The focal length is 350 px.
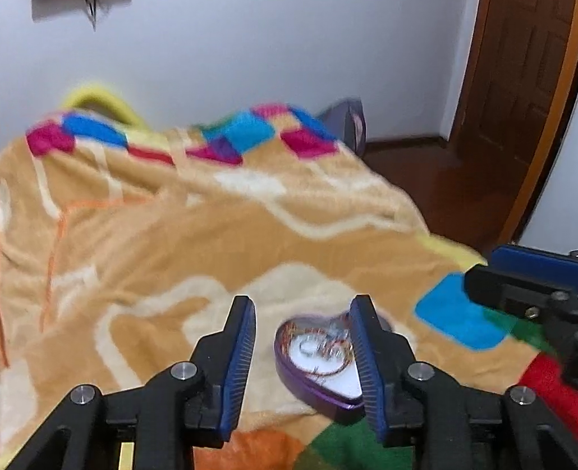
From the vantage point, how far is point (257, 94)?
1.482 metres

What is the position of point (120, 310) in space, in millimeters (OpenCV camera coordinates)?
(-160, 73, 297)

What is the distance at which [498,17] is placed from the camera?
4.626ft

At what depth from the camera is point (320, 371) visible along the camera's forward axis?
25.2 centimetres

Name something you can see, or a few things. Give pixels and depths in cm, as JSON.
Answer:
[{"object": "purple heart-shaped tin", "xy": [312, 376], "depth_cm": 24.5}, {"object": "wooden door", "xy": [527, 25], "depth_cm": 126.1}]

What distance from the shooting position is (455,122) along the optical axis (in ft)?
6.509

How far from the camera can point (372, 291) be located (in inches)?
13.85

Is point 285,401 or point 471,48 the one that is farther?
point 471,48

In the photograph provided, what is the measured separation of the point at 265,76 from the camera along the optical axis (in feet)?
4.737

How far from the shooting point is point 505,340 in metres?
0.288

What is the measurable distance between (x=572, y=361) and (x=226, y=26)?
4.916 feet

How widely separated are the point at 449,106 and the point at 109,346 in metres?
2.317

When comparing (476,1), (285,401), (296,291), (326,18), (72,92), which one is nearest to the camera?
(285,401)

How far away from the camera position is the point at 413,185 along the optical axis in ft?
5.683

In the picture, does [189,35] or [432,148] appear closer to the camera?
[189,35]

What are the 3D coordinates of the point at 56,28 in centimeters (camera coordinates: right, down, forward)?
(-90.1, -76.6, 91.7)

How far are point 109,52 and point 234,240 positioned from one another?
1.198m

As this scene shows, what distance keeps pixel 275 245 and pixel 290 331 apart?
0.118m
